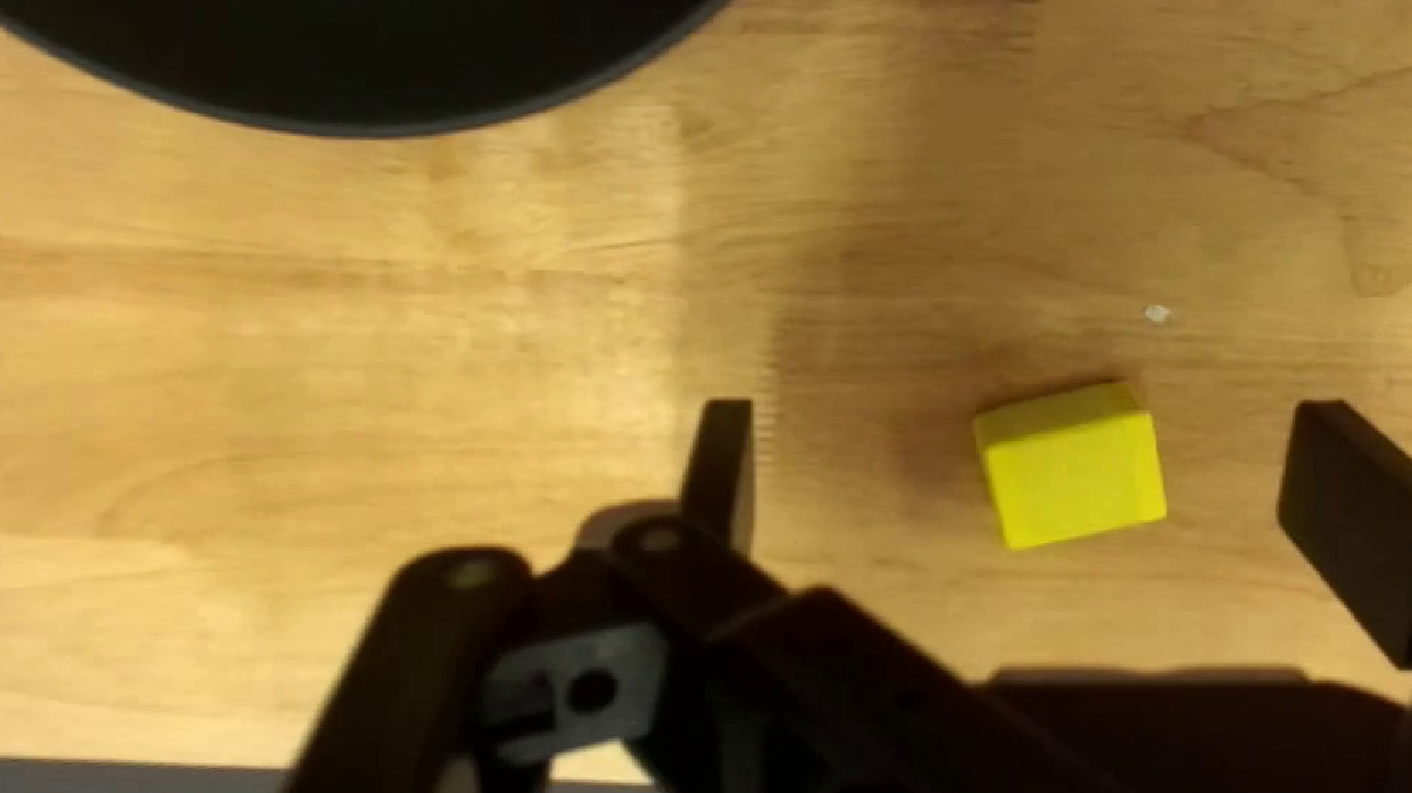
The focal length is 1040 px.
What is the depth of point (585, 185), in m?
0.225
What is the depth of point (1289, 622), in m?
0.270
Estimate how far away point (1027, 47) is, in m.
0.214
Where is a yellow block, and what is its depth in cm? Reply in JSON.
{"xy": [1080, 479], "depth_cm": 23.3}
